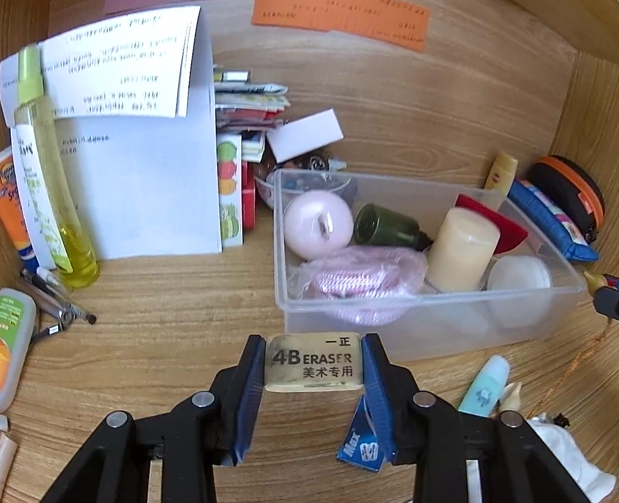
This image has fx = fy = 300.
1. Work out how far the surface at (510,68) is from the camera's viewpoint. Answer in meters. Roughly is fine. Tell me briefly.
Along the camera's viewing axis, the surface at (510,68) is 0.31 m out.
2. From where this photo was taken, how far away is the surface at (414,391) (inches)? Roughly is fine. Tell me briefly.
The z-distance from the camera to the surface at (414,391) is 3 in.
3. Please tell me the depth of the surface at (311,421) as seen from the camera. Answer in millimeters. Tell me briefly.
The surface at (311,421) appears at a camera distance of 163 mm.
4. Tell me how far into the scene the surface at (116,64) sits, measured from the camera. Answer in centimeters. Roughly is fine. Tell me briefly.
From where the picture was taken, the surface at (116,64) is about 13 cm away.
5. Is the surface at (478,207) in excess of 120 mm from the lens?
yes
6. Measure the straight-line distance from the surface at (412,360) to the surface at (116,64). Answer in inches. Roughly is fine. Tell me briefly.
As the crow flies, the surface at (412,360) to the surface at (116,64) is 11 in.
